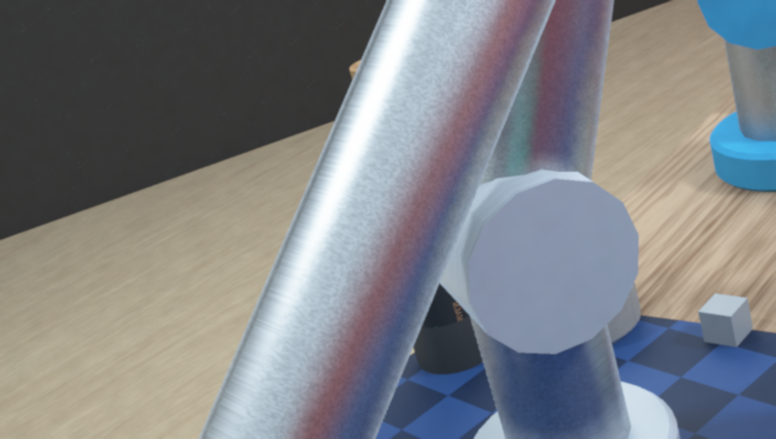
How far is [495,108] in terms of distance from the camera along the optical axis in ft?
1.828

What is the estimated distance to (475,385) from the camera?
2.846ft

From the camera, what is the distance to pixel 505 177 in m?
0.626

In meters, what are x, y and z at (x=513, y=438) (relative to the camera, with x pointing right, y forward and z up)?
(0.071, 0.701, -0.125)

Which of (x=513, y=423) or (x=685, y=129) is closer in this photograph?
(x=513, y=423)

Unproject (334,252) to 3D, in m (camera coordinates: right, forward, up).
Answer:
(-0.023, 0.533, -0.014)

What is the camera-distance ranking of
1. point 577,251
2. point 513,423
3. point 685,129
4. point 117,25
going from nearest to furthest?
point 577,251 < point 513,423 < point 685,129 < point 117,25

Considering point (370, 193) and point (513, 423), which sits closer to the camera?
point (370, 193)

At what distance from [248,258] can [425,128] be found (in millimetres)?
3113

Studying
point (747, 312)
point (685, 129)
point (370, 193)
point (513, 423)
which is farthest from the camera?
point (685, 129)

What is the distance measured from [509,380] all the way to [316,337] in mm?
182

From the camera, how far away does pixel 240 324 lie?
127.64 inches

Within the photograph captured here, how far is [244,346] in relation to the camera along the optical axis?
1.789 feet

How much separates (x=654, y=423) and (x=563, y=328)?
11.5 cm

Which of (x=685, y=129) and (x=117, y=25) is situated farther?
(x=117, y=25)

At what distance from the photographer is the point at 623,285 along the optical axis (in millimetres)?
640

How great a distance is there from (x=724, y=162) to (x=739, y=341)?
244 millimetres

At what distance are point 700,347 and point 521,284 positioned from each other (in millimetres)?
260

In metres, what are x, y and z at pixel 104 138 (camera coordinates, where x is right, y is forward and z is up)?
(-0.999, 4.352, 0.286)

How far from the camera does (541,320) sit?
0.632 metres

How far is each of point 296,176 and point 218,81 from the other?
0.520m

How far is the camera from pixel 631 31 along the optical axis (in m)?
4.525

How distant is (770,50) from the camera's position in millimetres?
974
